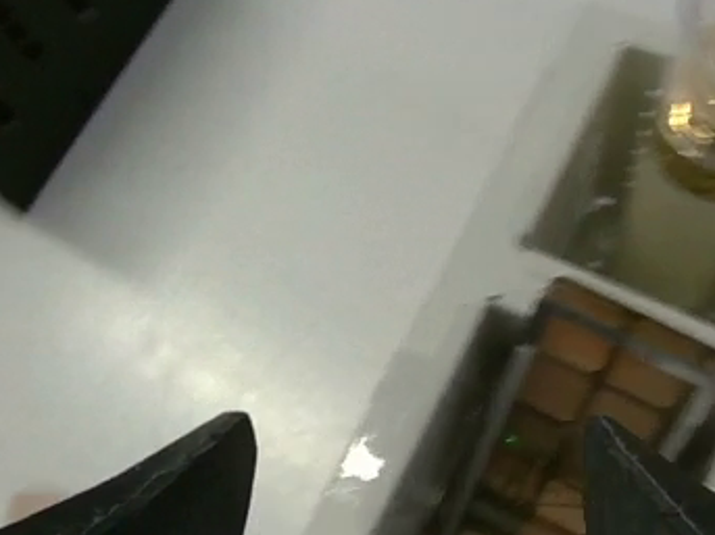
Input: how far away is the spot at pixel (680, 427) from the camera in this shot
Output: roughly 19.9 cm
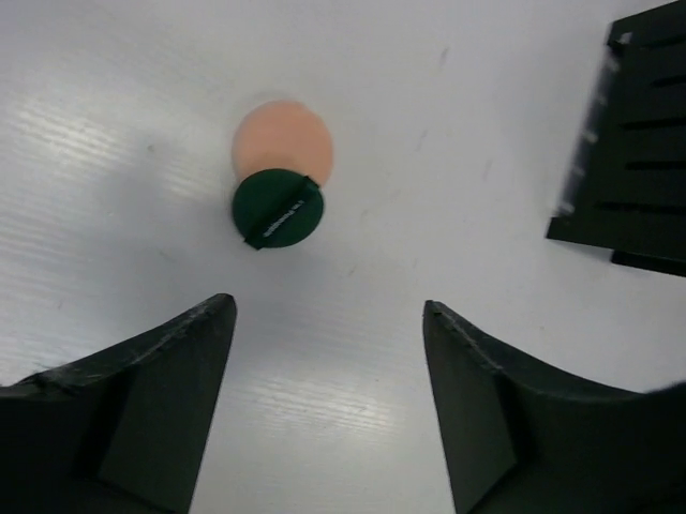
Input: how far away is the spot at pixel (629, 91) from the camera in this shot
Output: roughly 32.1 cm
